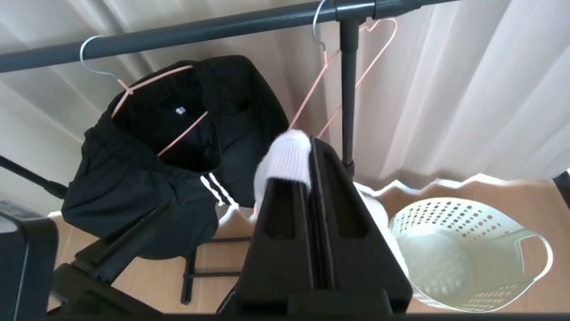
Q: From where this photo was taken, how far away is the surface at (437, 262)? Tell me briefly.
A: It's 45.9in away.
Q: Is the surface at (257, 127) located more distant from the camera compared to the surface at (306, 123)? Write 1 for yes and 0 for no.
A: 0
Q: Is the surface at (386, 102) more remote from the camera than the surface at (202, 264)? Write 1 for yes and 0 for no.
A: 0
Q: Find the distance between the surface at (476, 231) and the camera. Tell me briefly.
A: That's 42.5in.
